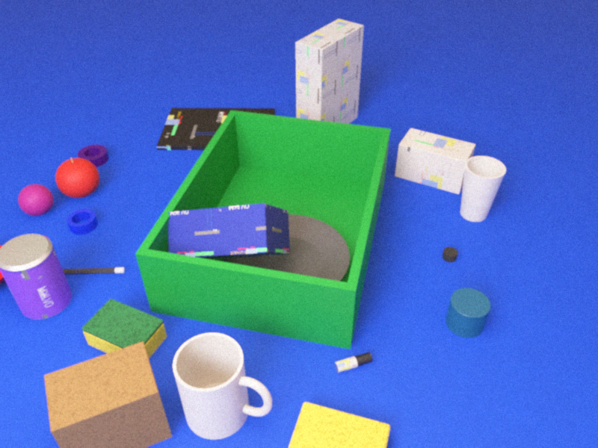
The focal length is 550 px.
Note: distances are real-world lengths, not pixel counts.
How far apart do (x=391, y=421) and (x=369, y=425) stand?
45 mm

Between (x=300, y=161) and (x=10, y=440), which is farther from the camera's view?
(x=300, y=161)

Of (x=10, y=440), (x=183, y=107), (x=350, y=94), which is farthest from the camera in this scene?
(x=183, y=107)

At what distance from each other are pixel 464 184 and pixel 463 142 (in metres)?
0.123

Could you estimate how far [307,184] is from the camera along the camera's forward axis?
3.471 ft

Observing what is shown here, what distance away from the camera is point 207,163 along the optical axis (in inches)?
36.48

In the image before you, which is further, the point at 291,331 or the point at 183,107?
the point at 183,107

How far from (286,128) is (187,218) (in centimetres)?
31.2

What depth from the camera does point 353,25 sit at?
111.2 cm

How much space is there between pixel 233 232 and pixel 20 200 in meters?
0.439

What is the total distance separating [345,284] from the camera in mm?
700

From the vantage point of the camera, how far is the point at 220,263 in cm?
73.0

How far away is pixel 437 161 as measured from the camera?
101.4 centimetres

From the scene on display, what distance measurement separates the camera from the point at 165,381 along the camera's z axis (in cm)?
73.3

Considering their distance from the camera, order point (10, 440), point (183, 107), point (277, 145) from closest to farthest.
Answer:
point (10, 440)
point (277, 145)
point (183, 107)

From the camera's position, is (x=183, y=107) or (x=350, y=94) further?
(x=183, y=107)

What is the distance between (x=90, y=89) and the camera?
1366mm

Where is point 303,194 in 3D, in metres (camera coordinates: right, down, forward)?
(0.009, -0.055, 1.033)

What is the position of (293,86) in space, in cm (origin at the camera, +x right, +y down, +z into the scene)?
(-1.4, -34.0, 136.8)

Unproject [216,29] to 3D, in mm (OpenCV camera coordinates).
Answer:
(-247, -582, 1651)

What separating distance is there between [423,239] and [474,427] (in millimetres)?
344

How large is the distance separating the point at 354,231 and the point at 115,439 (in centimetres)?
50.3

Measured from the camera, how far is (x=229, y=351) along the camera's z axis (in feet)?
2.206
